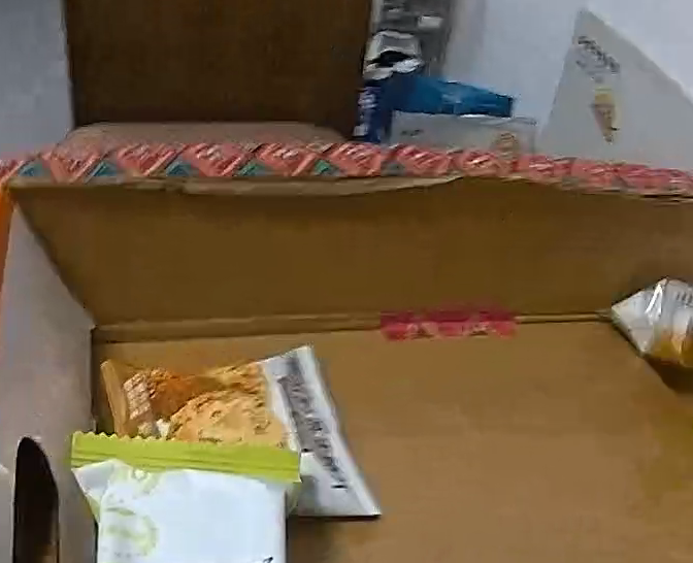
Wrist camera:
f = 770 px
The distance from the spot at pixel [199, 70] to the open cardboard box @ [509, 520] is 75.7 centimeters.
Looking at the spot at pixel [114, 84] and the open cardboard box @ [509, 520], what sits nearer the lens is the open cardboard box @ [509, 520].
Between the spot at pixel [288, 153] and the spot at pixel [500, 429], the one that lies farther from the camera is the spot at pixel [288, 153].
Of the spot at pixel [641, 10] and the spot at pixel [199, 70], the lower depth value goes to the spot at pixel [199, 70].
The Euclidean distance from the spot at pixel [641, 10] to the spot at pixel [114, 84] measures 80.1 centimeters.
Measured from the camera, the spot at pixel [581, 493] is 24.2 centimeters away.
Measured in 3D, the distance from the spot at pixel [500, 429] to the spot at pixel [288, 153] is 17.7 centimeters.
The spot at pixel [613, 8] has a depth from the camera of 117.9 centimeters.
